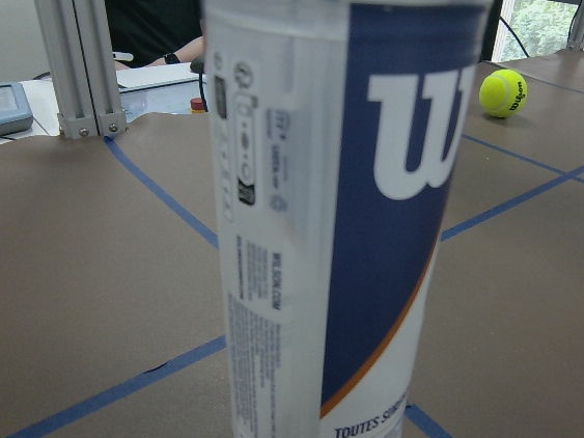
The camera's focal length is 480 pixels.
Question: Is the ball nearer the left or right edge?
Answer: right

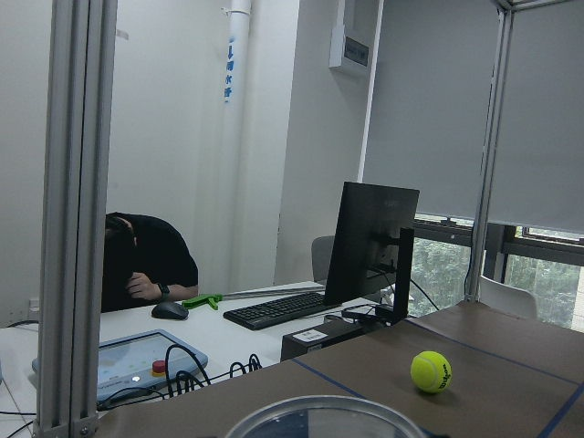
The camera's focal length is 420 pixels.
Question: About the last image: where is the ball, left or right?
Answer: right

